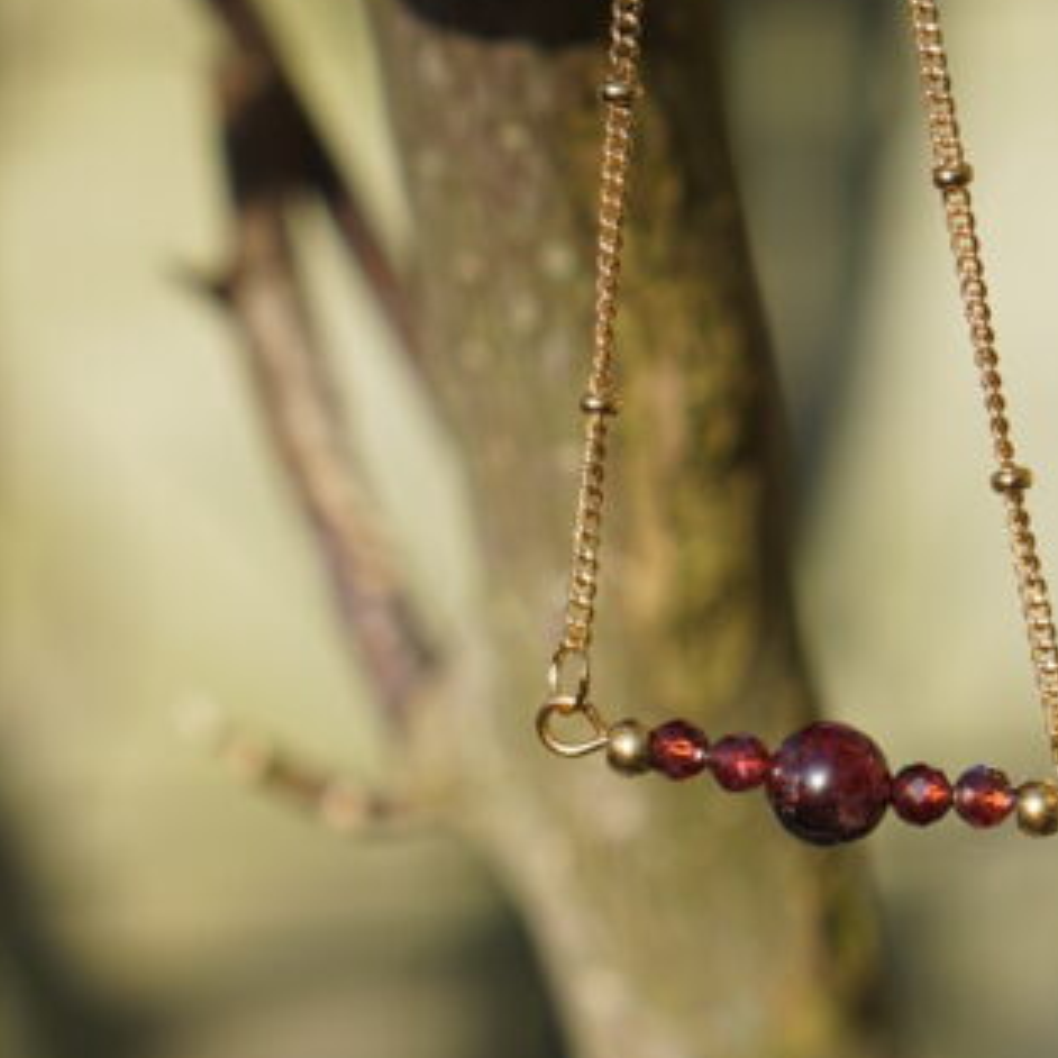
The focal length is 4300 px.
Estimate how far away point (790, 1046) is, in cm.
28.2
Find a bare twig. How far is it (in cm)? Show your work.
Location: (311, 392)
Edge pixels: (230, 69), (399, 729)
Size in the image = sqrt((399 - 230)**2 + (729 - 69)**2) = 681 px
Real size ~ 4.7 cm
Distance = focal length * real size / size in the image = 4300 * 4.7 / 681 = 29.7 cm
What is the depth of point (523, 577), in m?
0.264
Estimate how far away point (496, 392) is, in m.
0.254
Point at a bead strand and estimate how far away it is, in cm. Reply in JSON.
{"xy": [833, 780], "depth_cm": 22.9}
